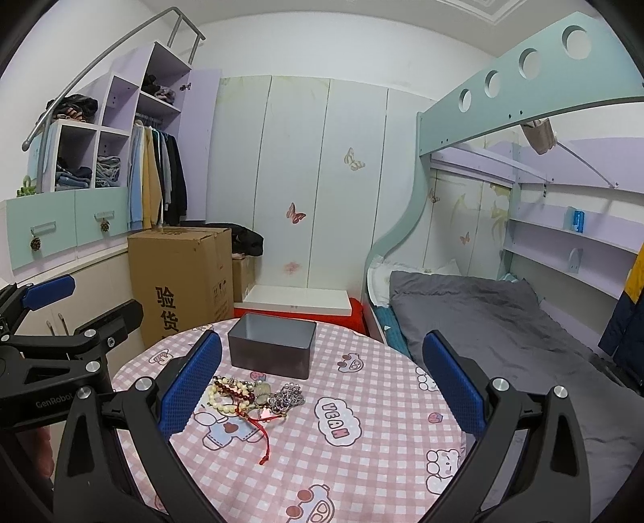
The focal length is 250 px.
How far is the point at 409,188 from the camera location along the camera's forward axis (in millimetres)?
1506

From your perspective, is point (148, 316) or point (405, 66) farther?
point (405, 66)

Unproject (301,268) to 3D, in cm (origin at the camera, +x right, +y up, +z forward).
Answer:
(-12.9, -4.6, 164.3)

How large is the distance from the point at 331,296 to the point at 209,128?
1.367 meters

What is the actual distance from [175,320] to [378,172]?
1.413 meters

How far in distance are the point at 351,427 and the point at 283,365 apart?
0.153 m

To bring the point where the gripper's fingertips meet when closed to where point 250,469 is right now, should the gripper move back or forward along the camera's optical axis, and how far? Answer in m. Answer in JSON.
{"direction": "forward", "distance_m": 0.077}

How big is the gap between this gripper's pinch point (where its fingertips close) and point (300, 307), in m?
1.274

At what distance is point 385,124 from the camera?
1402 mm

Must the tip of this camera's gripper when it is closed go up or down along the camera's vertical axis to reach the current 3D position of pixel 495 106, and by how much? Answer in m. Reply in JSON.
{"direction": "up", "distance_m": 0.595}

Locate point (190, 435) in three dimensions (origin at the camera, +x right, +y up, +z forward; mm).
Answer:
(-171, -227, 234)

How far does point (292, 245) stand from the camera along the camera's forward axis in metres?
1.605

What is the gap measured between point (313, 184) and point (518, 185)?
62.32 inches

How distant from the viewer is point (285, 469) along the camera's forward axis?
0.213m

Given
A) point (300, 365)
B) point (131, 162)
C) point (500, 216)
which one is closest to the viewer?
point (300, 365)

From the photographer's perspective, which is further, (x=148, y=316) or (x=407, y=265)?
(x=407, y=265)

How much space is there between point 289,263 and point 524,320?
1471 mm

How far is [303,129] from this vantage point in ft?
4.653

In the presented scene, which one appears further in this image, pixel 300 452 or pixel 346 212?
pixel 346 212

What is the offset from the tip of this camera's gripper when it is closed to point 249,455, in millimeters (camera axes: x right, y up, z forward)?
(-89, -200, 97)

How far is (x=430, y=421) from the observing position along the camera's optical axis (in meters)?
0.291

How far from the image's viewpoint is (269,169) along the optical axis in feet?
4.856

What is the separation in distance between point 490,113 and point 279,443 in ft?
3.617

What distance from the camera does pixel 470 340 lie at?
855 mm

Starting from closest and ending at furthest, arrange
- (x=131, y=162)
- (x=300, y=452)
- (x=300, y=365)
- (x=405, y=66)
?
1. (x=300, y=452)
2. (x=300, y=365)
3. (x=131, y=162)
4. (x=405, y=66)

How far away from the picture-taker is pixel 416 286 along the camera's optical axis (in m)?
1.319

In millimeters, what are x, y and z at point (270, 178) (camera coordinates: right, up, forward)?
(-319, 522, 1495)
